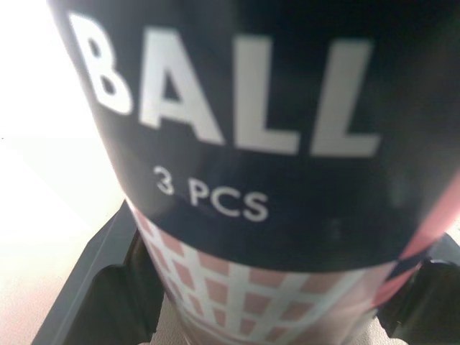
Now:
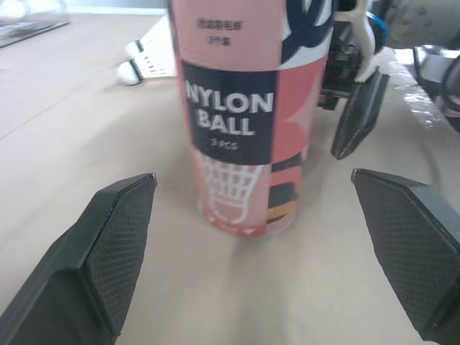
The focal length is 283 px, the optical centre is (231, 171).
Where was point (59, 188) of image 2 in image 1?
out of view
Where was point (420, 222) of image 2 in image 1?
on the gripper
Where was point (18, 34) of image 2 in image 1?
out of view
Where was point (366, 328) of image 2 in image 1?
out of view
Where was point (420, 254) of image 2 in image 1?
on the gripper
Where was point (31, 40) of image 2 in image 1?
out of view
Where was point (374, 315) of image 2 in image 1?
out of view
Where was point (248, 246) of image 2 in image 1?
out of view
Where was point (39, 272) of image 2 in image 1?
on the gripper
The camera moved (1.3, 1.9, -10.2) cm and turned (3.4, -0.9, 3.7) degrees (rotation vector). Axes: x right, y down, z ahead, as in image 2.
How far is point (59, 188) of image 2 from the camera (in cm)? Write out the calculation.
Same point in image 1: out of view, so can't triangulate
Estimated depth ≈ 18.5 cm
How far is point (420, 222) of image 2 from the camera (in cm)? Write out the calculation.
Same point in image 1: it moves with the camera, so can't triangulate
Estimated depth ≈ 6.6 cm
